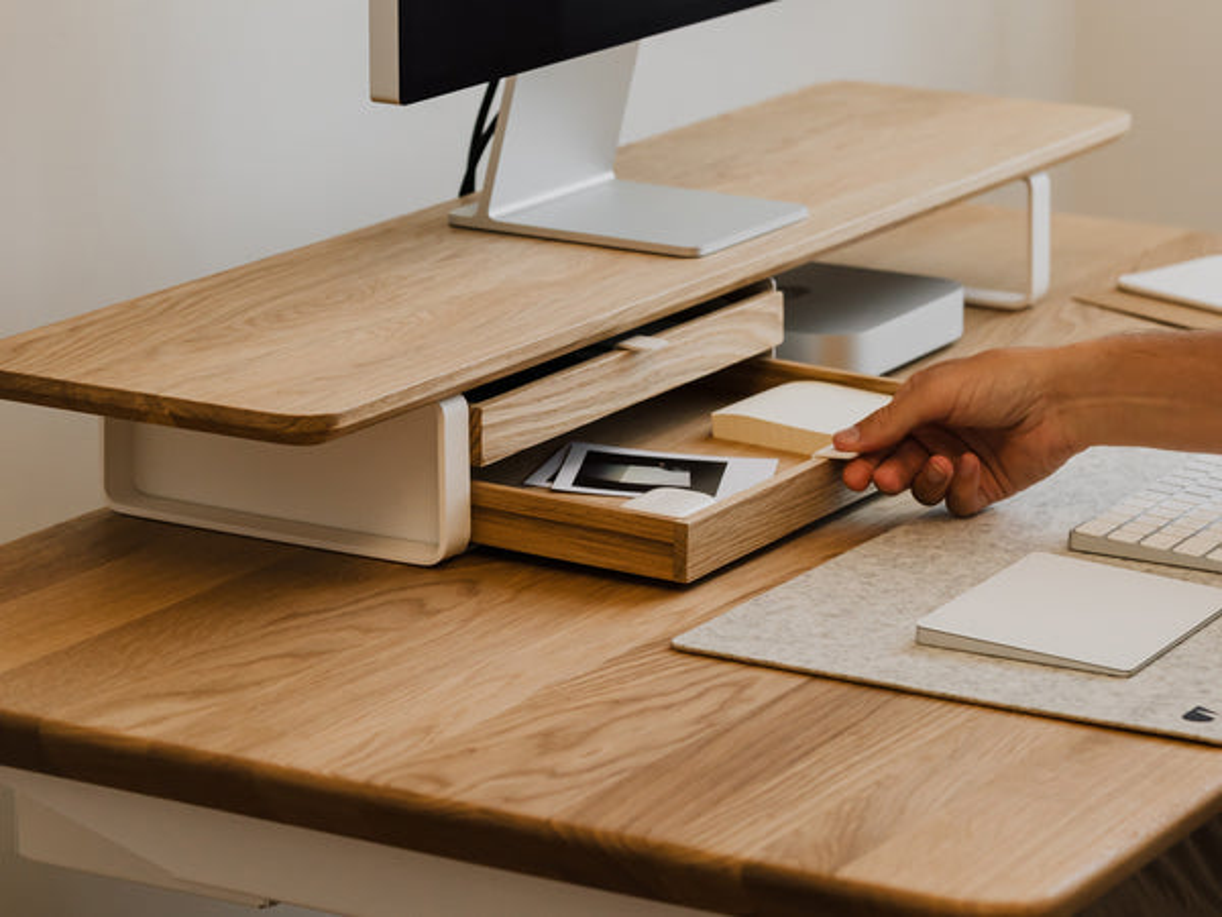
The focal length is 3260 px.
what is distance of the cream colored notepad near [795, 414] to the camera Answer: It's roughly 7.6 ft from the lens.
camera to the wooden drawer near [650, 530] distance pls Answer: It's roughly 6.9 ft from the lens.
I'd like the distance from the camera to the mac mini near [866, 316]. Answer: It's about 8.4 ft away.
